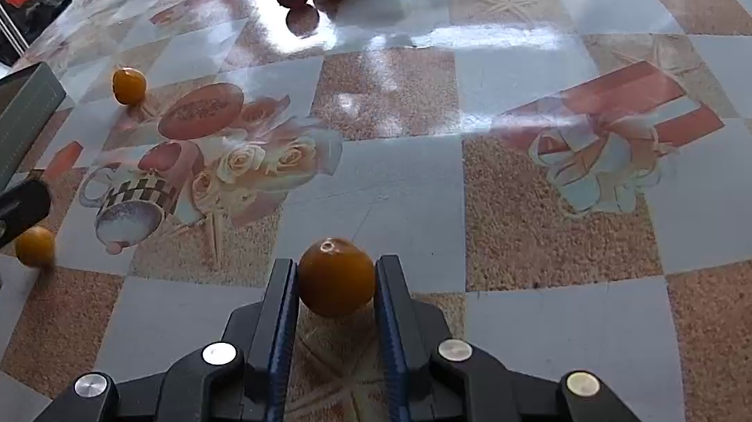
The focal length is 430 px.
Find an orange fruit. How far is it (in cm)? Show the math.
Pixel: (334, 268)
Opposite edges: (336, 238), (336, 317)
Size in pixels = 317 - 238 = 79 px
Actual size ≈ 2.2 cm
Depth = focal length × actual size / size in pixels = 430 × 2.2 / 79 = 12.0 cm
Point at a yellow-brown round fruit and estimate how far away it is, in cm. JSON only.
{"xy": [129, 84], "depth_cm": 24.0}
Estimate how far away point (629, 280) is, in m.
0.105
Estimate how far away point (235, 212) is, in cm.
16.6
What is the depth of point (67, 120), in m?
0.269
